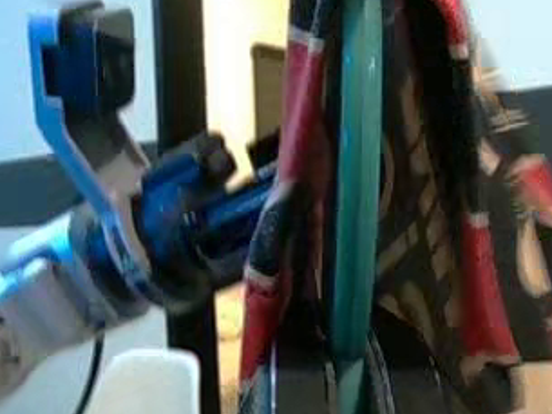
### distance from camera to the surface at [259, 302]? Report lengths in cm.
About 9.2 centimeters.

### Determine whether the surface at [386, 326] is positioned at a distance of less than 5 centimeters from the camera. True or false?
False.

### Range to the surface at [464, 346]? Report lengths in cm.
About 10.7 centimeters.

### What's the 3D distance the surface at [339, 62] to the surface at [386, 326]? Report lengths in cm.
About 3.1 centimeters.

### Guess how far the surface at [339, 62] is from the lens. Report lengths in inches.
About 3.3 inches.

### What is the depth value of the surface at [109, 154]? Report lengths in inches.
About 12.0 inches.

